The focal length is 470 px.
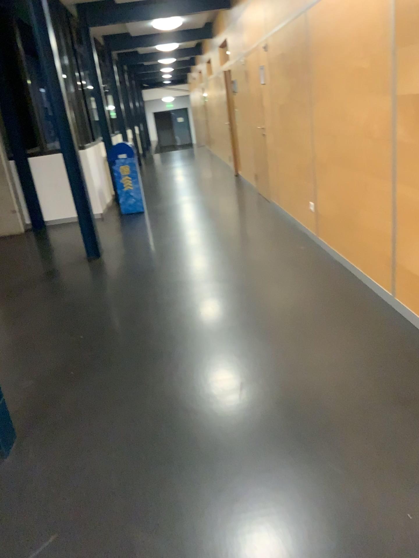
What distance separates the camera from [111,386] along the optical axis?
264 cm

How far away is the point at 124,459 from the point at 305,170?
3.42m

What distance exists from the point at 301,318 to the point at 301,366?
0.61 meters

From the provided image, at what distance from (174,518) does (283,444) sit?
1.84 ft

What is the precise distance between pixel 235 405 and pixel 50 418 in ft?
3.18

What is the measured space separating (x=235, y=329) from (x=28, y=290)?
2317 mm

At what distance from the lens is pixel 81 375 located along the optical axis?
2.80m

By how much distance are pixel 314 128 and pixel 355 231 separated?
45.5 inches

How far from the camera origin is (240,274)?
409cm

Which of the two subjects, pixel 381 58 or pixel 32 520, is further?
pixel 381 58

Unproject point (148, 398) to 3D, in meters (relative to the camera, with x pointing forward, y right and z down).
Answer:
(2.48, -0.32, 0.67)

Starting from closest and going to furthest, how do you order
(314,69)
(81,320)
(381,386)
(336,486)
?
1. (336,486)
2. (381,386)
3. (81,320)
4. (314,69)

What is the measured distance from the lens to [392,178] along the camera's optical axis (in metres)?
2.77

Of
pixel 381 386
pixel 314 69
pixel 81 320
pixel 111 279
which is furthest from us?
pixel 111 279

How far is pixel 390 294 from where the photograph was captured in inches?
124

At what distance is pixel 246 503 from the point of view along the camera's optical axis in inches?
68.5

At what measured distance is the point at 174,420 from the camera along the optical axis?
2.27 m

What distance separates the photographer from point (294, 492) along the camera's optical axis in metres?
1.75

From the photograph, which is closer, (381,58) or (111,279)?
(381,58)

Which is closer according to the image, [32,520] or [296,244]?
[32,520]

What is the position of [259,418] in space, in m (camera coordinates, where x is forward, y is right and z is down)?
(2.20, 0.24, 0.69)

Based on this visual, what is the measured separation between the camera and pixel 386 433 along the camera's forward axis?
199 centimetres

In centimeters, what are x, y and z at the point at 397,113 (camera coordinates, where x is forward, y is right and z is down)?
(262, 106, -90)
